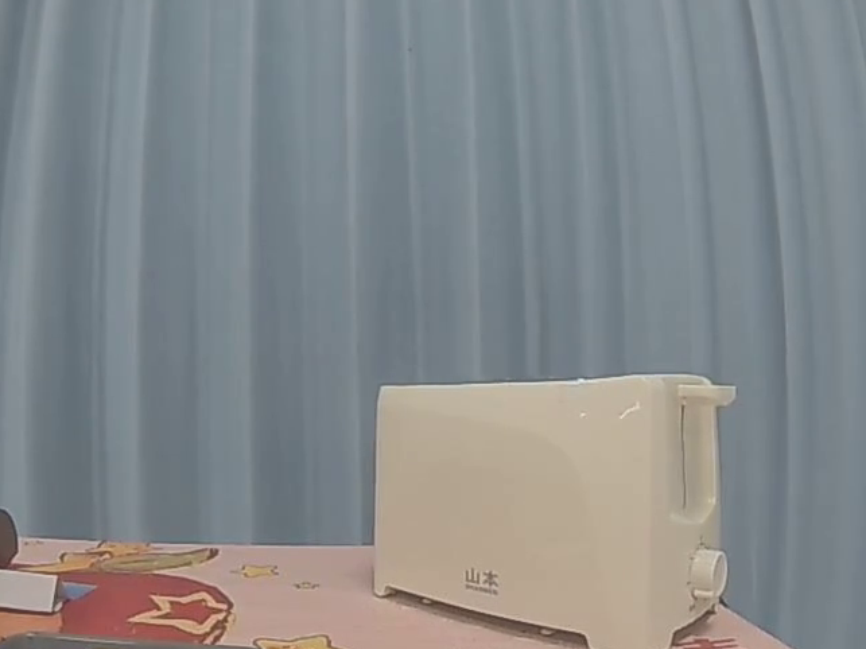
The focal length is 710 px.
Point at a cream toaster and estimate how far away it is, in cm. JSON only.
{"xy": [563, 508], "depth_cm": 39.7}
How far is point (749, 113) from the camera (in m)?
1.179
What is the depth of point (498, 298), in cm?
118.7
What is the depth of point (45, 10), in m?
1.231
